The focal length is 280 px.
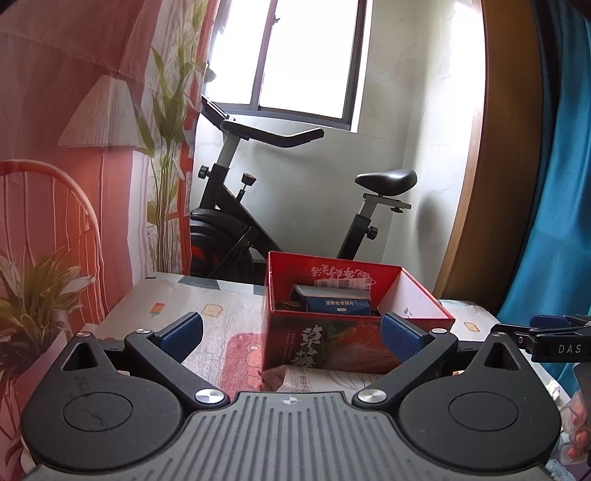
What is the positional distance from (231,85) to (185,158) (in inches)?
30.49

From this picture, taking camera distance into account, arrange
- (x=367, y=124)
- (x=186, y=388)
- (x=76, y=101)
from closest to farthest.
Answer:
1. (x=186, y=388)
2. (x=76, y=101)
3. (x=367, y=124)

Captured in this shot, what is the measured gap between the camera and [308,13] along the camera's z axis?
1.11m

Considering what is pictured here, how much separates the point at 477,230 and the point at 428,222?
25.4 centimetres

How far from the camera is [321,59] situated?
1217 millimetres

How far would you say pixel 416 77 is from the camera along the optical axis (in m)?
1.10

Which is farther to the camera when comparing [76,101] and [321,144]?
[321,144]

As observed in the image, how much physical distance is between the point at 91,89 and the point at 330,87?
1.28 metres

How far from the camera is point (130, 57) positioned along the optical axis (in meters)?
0.34

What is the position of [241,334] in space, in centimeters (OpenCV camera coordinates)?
(-9.2, 15.8, 49.5)

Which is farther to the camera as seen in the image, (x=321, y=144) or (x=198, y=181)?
(x=321, y=144)

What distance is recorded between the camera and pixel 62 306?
0.992 feet

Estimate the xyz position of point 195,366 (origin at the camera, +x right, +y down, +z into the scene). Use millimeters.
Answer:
(-150, 184, 392)

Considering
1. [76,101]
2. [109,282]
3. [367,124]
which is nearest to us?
[76,101]

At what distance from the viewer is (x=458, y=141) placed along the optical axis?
78.2cm

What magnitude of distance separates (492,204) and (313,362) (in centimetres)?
75.4

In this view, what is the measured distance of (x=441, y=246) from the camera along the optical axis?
868 millimetres

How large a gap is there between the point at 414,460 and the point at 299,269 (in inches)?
21.15

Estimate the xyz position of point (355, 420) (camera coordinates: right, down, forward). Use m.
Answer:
(0.014, 0.038, 0.052)

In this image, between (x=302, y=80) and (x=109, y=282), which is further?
(x=302, y=80)

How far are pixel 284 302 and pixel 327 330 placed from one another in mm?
233

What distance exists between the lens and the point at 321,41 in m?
1.18

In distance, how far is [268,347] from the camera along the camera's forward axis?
0.37 metres
